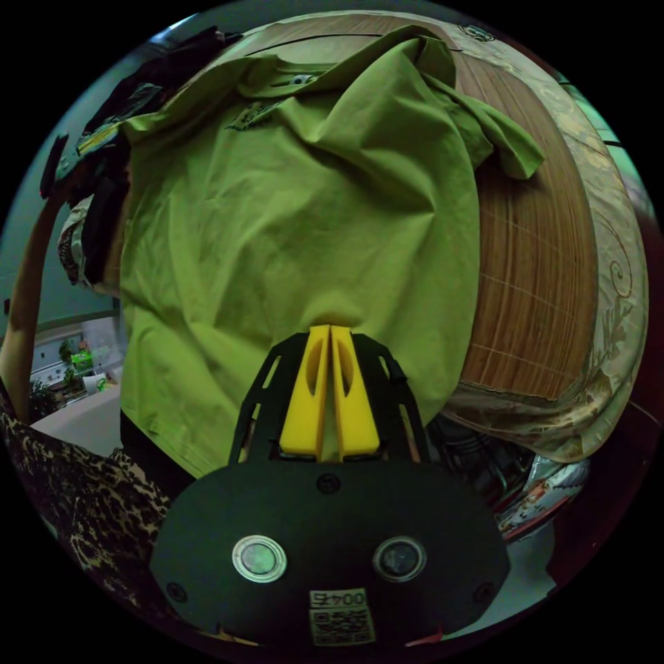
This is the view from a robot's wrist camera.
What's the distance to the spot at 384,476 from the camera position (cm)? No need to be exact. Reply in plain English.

The spot at 384,476 lies at roughly 5cm from the camera.

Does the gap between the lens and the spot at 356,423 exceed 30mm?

Yes.

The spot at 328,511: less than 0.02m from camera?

No.

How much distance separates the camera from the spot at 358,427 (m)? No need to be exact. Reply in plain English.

In this image, the depth of the spot at 358,427 is roughly 0.07m.

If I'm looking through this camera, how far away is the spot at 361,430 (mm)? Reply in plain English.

In this image, the depth of the spot at 361,430 is roughly 65mm.

